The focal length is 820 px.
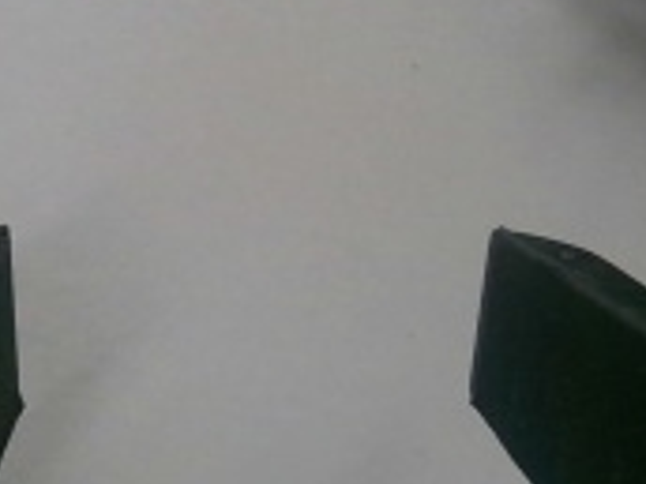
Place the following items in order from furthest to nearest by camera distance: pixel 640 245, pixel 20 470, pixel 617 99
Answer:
pixel 617 99 → pixel 640 245 → pixel 20 470

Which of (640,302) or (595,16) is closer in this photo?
(640,302)

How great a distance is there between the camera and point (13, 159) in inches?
6.69

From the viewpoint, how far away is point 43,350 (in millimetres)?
153

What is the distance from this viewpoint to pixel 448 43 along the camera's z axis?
286 mm

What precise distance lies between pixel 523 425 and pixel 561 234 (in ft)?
0.577

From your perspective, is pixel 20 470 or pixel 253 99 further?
pixel 253 99

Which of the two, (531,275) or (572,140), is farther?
(572,140)

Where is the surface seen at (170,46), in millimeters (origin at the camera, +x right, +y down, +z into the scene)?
(-40, -52, 214)

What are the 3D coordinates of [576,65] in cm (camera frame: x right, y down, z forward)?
(9.0, -6.4, 32.5)

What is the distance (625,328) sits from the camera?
0.276 ft

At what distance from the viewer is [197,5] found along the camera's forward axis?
0.745 ft

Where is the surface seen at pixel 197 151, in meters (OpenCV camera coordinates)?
(-0.031, -0.022, 0.201)

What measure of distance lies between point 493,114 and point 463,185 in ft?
0.128

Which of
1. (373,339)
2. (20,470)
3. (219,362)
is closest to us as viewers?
(20,470)

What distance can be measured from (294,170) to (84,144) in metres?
0.058

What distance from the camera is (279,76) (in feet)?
0.759

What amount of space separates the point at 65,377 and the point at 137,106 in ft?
0.243

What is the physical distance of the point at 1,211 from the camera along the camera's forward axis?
16.2 cm

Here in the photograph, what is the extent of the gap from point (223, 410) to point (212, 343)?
0.050 ft

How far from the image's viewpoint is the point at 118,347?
6.40 inches

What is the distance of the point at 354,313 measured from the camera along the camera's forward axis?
0.204 meters

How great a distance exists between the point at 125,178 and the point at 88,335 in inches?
1.65
